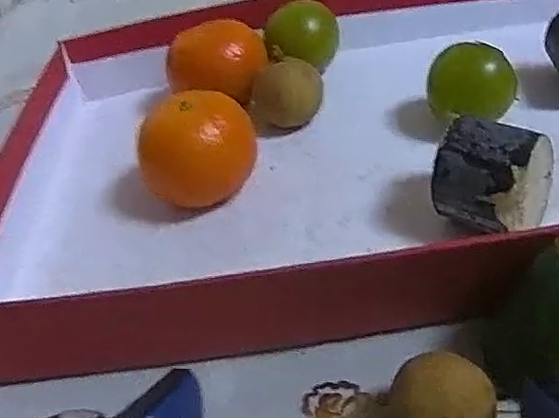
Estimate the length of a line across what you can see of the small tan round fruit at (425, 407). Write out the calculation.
Real span ≈ 2.5 cm
Opposite edges: (387, 407), (495, 407)
Span in the image = 495 - 387 = 108 px
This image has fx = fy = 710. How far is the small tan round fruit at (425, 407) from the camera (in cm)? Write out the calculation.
Distance = focal length × real span / span in the image = 710 × 2.5 / 108 = 16.4 cm
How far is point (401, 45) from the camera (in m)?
0.335
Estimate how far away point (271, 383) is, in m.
0.187
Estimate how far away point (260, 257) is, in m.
0.228
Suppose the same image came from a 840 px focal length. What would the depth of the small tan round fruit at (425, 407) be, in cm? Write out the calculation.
Distance = focal length × real span / span in the image = 840 × 2.5 / 108 = 19.4 cm
